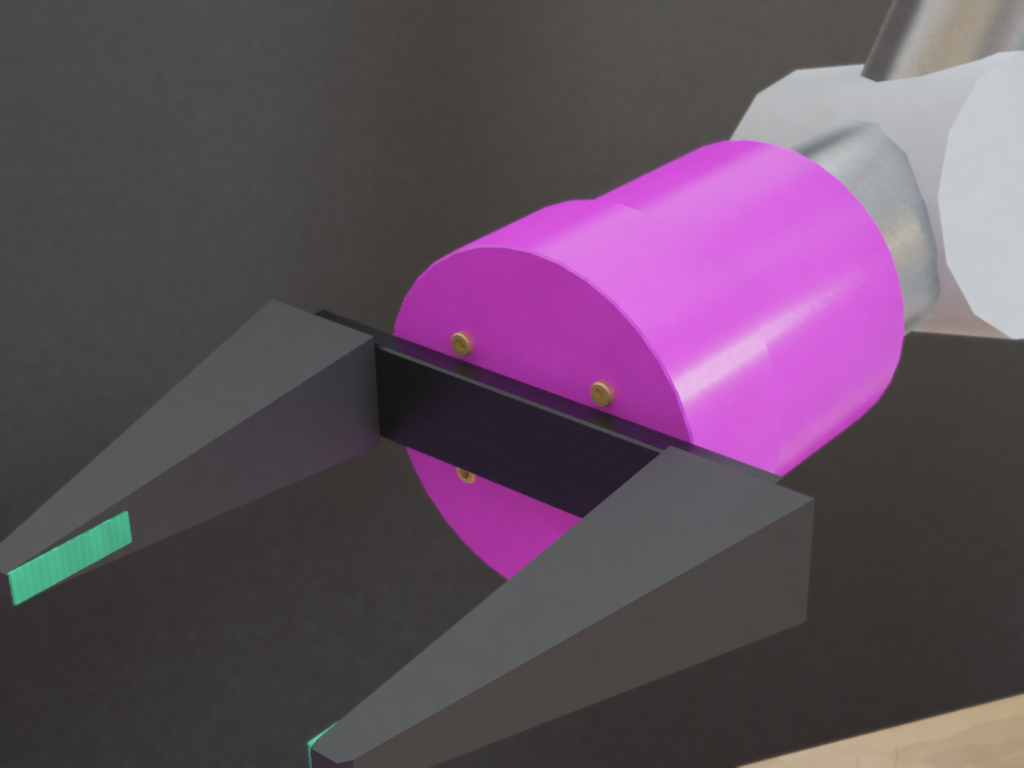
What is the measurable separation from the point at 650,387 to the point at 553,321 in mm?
23

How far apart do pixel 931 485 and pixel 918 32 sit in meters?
0.389

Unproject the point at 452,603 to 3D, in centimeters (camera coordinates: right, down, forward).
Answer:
(-2.2, 8.0, 64.4)

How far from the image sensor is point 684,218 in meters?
0.344

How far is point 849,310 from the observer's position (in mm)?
356

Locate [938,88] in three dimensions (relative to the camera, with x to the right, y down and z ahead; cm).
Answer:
(9.9, -6.8, 40.6)

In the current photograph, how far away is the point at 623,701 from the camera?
692 millimetres

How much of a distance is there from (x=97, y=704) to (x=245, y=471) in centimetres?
26.9

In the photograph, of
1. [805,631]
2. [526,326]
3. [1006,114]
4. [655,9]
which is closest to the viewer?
[526,326]

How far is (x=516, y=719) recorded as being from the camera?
0.876 ft

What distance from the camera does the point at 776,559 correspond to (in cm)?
29.1

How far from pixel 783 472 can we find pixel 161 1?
298 millimetres

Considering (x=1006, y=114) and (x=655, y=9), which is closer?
(x=1006, y=114)

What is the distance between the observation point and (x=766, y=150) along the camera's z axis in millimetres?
374

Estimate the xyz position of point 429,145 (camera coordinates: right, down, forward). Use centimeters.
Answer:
(-2.9, -8.4, 62.1)

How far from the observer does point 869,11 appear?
0.731 m

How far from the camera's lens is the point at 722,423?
0.320m

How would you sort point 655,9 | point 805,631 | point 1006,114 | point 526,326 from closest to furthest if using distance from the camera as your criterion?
point 526,326, point 1006,114, point 655,9, point 805,631

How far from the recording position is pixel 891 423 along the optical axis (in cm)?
75.9

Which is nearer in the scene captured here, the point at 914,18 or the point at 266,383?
the point at 266,383

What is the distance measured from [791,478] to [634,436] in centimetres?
42.7

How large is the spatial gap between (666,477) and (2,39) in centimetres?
32.2

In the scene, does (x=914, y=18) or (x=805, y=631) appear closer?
(x=914, y=18)
